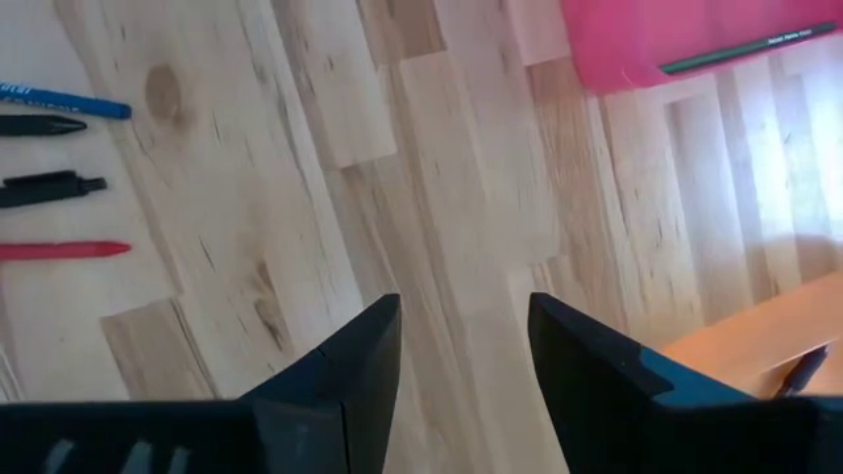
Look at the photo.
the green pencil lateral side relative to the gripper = right
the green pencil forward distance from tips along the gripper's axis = 0.23 m
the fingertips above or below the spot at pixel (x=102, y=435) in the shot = above
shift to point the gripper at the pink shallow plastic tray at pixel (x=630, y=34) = right 0.12 m, up 0.08 m
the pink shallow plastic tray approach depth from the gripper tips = 0.20 m
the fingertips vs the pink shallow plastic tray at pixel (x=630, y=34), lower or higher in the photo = lower
